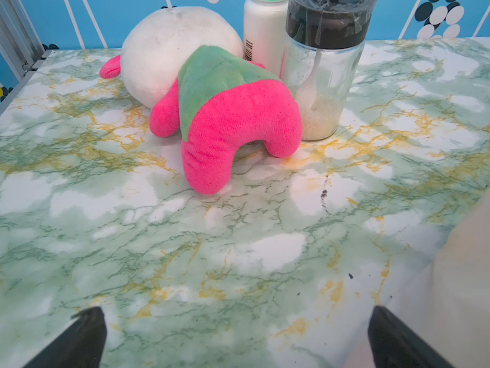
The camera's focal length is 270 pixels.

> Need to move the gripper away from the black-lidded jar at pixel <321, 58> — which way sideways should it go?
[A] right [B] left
[B]
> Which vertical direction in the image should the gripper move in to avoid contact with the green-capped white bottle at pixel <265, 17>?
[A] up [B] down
[B]
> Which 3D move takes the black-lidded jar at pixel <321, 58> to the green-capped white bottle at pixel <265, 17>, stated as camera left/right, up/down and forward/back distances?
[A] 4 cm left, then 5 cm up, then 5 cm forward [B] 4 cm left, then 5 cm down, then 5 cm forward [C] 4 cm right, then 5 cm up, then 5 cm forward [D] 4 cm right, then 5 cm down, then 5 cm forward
[A]
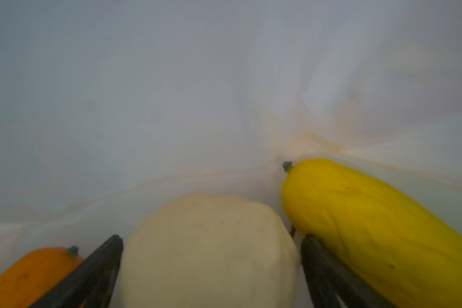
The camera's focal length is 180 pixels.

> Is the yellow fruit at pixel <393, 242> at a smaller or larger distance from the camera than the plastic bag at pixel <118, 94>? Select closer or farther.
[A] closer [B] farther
[A]
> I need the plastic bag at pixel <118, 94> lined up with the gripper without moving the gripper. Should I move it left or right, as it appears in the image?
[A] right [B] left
[A]
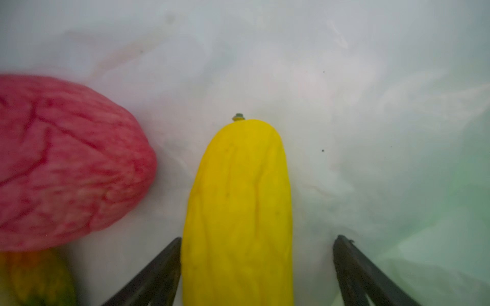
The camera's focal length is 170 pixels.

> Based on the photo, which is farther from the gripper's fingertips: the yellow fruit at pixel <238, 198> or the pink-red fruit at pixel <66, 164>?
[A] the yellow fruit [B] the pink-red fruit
[B]
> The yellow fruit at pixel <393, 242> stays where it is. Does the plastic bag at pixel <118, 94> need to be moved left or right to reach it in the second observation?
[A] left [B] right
[B]
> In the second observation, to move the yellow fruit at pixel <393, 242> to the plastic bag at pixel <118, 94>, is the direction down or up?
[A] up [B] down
[A]
